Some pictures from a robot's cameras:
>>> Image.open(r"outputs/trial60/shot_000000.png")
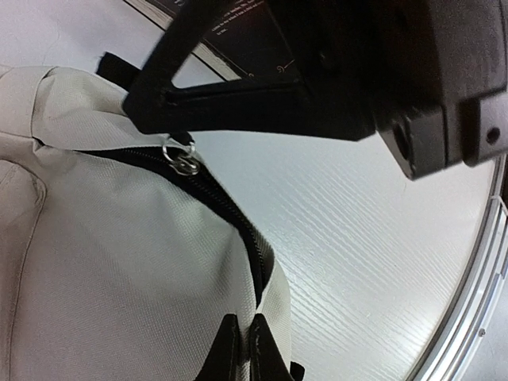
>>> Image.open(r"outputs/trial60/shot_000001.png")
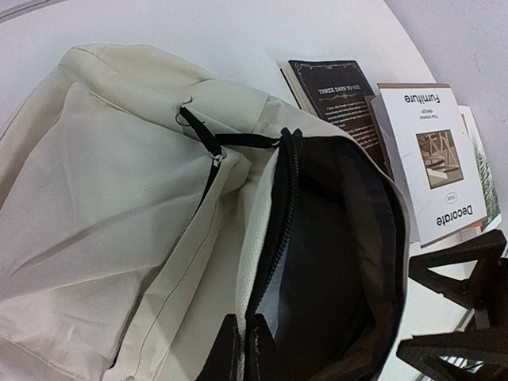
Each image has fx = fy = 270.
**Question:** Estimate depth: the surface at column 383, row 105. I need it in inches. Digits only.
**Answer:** 12.2

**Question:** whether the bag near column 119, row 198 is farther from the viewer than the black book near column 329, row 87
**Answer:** nope

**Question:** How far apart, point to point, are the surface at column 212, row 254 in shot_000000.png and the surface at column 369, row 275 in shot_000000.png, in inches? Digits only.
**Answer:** 6.0

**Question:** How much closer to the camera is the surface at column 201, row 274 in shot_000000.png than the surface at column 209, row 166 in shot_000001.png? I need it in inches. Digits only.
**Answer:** 4.1

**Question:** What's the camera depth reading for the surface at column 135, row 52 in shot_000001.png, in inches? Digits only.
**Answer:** 8.7

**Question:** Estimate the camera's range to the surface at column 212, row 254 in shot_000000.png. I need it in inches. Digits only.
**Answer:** 5.3

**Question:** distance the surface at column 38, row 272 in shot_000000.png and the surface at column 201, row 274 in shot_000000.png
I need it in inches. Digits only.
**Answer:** 4.5

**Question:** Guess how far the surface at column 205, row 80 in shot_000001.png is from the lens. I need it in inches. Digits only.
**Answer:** 9.5

